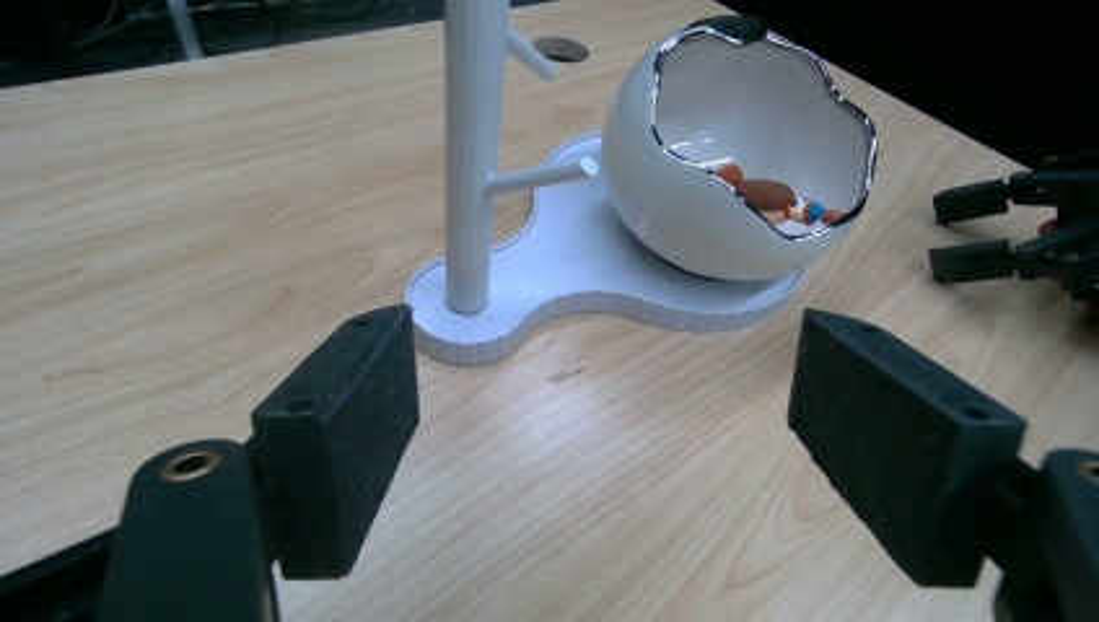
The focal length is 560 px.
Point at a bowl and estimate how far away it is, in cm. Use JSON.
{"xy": [737, 154], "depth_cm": 33.1}
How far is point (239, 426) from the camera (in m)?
0.23
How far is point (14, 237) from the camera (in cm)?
27.0
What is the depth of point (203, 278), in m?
0.27
